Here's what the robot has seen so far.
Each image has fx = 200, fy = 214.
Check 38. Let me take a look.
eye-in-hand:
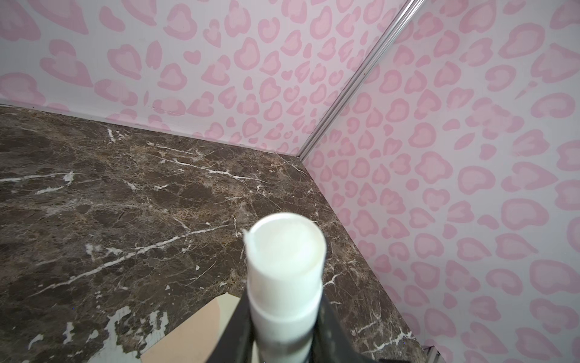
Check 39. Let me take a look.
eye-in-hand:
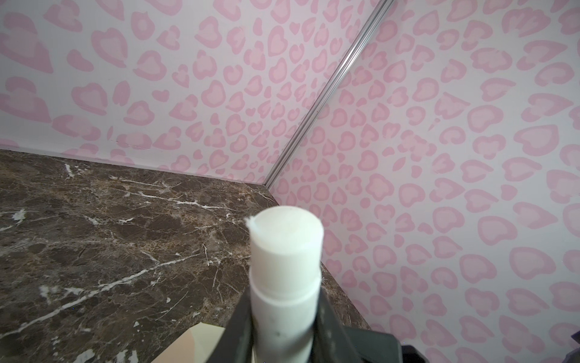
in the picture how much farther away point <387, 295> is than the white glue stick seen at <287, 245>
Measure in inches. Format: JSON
{"answer_in": 23.2}

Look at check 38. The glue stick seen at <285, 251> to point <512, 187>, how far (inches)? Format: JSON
{"answer_in": 27.1}

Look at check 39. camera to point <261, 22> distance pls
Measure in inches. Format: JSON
{"answer_in": 21.4}

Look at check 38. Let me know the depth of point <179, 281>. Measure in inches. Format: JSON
{"answer_in": 12.7}

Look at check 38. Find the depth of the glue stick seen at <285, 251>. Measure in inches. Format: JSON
{"answer_in": 2.2}

